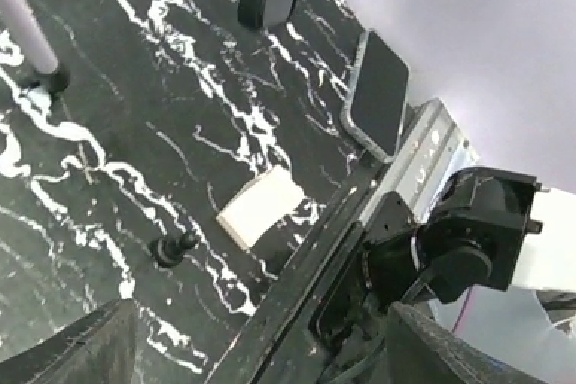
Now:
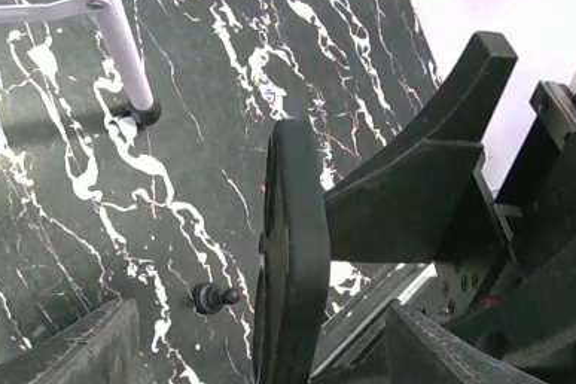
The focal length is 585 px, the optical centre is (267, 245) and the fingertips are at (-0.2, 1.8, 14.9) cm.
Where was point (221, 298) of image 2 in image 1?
[178, 246]
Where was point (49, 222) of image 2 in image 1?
out of view
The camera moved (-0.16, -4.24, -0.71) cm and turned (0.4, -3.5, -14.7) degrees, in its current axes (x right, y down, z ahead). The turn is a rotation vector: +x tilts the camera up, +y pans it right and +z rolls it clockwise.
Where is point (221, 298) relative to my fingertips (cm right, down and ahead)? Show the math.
In image 1: (178, 246)
Lens distortion: small
With the camera's turn undone = (178, 246) rotated by (-0.4, 3.5, 14.7) degrees = (216, 232)
Shift in y = 232 - 298 = -66 px
Pixels from centre = 232 - 245 = -13 px
Depth = (focal length * move down - pixels from centre * move ahead) / shift = (585 * (-4.24) - (-13) * (-0.71)) / (-66) = (-2480.4 - 9.23) / (-66) = -2489.63 / (-66) = 37.7 cm
Right of the camera = (x - centre x) * depth / focal length = (221 - 267) * 37.7 / 585 = -3.0 cm
Down from the camera = (y - centre y) * depth / focal length = (298 - 245) * 37.7 / 585 = 3.4 cm
Offset = (right, down, depth) - fingertips = (-3.0, 3.4, 37.7) - (-0.2, 1.8, 14.9) = (-2.8, 1.6, 22.8) cm
Is that point where the fingertips would close? no
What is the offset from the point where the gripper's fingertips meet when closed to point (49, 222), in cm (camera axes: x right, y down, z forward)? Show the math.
In image 1: out of view, so can't triangulate
Depth by eye ≈ 32.9 cm
Right of the camera = (x - centre x) * depth / focal length = (49 - 267) * 32.9 / 585 = -12.3 cm
Down from the camera = (y - centre y) * depth / focal length = (222 - 245) * 32.9 / 585 = -1.3 cm
Offset = (right, down, depth) - fingertips = (-12.3, -1.3, 32.9) - (-0.2, 1.8, 14.9) = (-12.1, -3.1, 18.0) cm
Is that point where the fingertips would close? no
